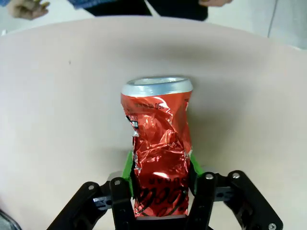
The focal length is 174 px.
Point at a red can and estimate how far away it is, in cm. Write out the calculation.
Location: (158, 153)
Edge pixels: (132, 147), (191, 147)
Size in pixels = 191 - 132 = 59 px
True size ≈ 3.9 cm
Distance from the camera = focal length · true size / size in pixels = 174 · 3.9 / 59 = 11.5 cm
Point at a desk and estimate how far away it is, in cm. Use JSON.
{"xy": [57, 120], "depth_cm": 14.0}
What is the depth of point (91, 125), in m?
0.137
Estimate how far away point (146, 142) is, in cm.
11.0
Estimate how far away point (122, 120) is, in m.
0.133
